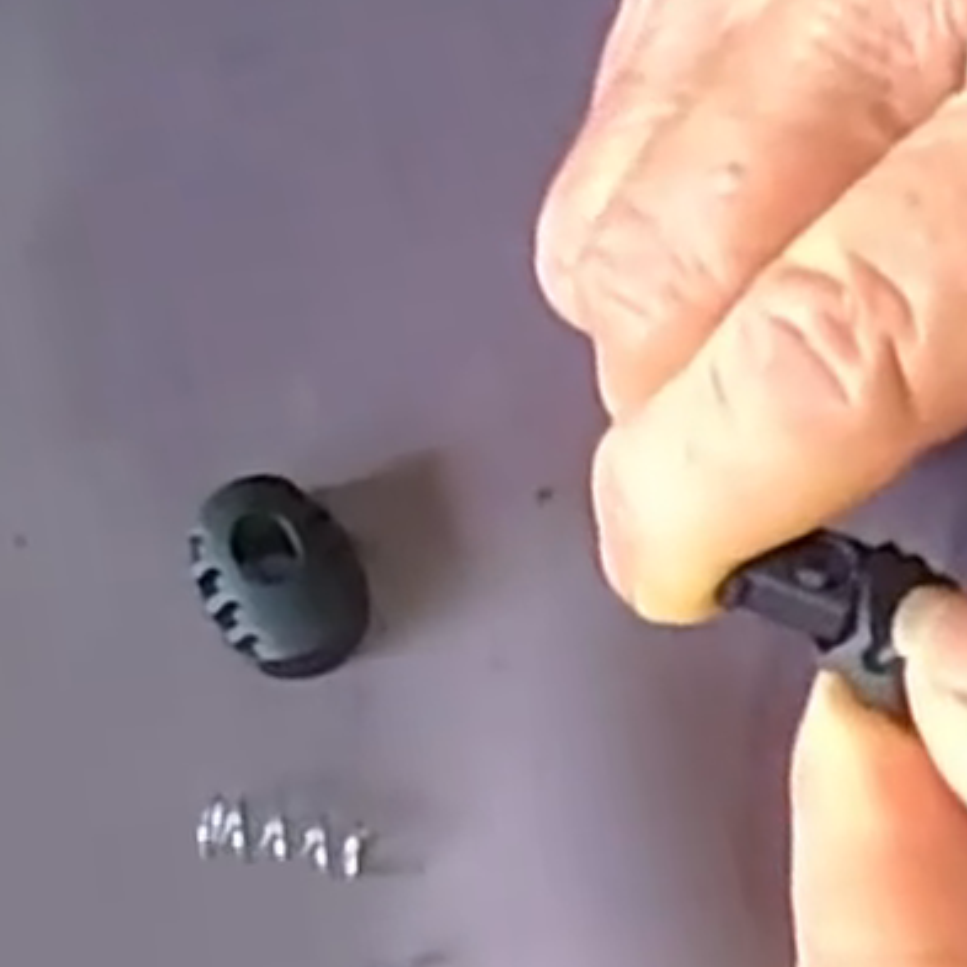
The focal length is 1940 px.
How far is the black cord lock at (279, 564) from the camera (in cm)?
21.4
